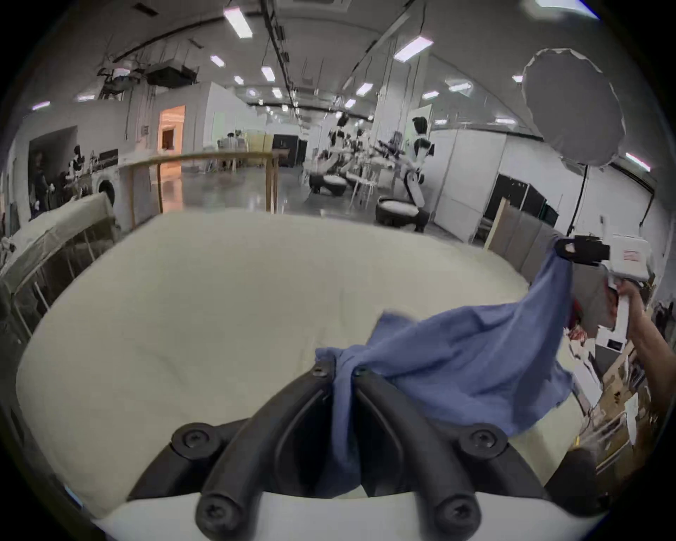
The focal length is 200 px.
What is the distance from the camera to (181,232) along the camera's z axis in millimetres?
615

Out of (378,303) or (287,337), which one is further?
(378,303)

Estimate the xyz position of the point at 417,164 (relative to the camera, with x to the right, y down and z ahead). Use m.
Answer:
(0.944, -1.271, 2.045)

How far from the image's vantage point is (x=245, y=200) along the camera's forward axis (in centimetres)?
279.4

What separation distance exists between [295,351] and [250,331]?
9.3cm

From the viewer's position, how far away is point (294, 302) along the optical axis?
430 millimetres

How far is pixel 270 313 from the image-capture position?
1.265 ft

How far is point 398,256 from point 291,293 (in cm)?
45.5

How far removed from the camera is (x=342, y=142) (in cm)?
303.0

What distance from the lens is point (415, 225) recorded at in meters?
2.42

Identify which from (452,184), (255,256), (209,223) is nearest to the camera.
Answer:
(255,256)

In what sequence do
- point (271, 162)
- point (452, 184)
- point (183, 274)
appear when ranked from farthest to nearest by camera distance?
point (452, 184) > point (271, 162) > point (183, 274)

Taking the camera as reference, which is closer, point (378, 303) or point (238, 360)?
point (238, 360)

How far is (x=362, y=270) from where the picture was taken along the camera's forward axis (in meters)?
0.59

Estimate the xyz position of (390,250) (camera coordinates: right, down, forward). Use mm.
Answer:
(208, -83, 771)

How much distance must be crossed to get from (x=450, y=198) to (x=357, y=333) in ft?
10.78

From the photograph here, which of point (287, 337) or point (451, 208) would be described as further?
point (451, 208)

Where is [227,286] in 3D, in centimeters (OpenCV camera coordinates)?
(-26.2, 3.6, 42.7)

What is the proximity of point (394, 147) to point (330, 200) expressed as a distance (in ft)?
5.23

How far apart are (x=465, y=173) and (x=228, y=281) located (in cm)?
332.6

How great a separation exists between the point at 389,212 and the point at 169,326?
244.6 cm

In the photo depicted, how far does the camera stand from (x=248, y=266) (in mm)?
512

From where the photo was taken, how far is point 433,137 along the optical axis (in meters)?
3.02
